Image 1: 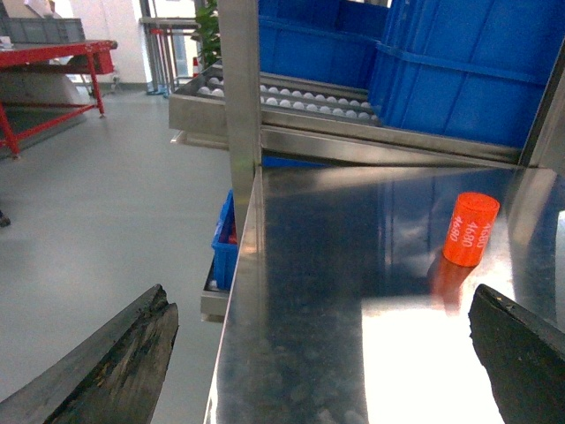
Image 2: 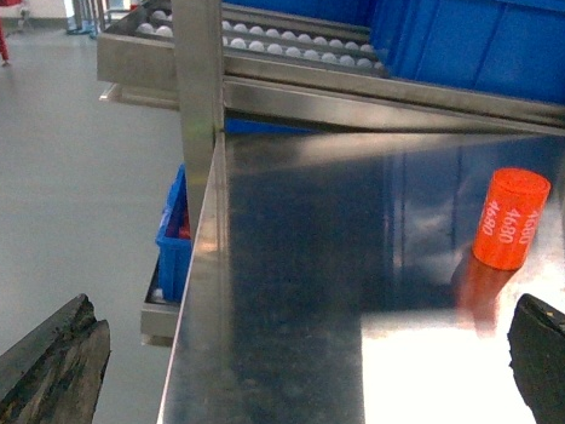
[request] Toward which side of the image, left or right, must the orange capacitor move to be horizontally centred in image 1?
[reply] left
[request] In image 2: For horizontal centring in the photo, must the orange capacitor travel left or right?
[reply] left
